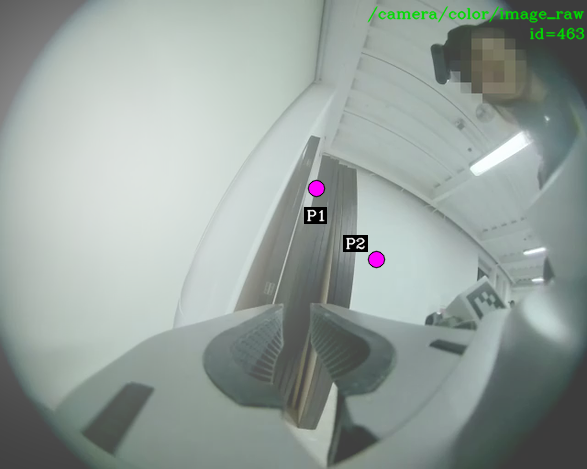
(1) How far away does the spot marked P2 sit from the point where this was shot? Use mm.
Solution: 1477 mm
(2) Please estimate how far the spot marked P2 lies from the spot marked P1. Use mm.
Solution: 1233 mm
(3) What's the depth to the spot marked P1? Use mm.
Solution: 767 mm
